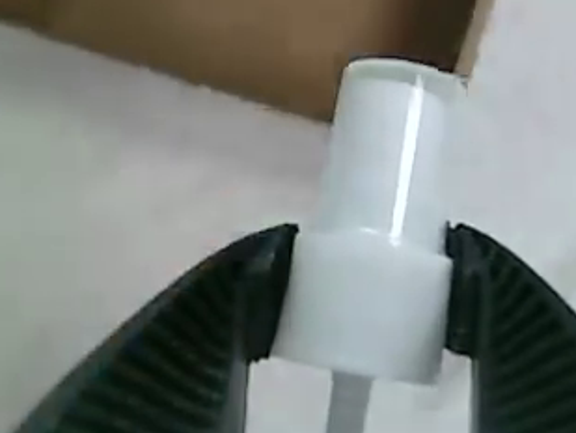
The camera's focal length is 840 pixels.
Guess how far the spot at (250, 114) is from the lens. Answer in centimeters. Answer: 29.6 cm
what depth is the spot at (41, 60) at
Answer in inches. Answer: 12.3 in
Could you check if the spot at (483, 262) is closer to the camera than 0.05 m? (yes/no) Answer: no
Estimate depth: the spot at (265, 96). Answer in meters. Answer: 0.293 m
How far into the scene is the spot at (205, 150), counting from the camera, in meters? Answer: 0.300 m
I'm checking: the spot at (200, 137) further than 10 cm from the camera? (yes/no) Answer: yes
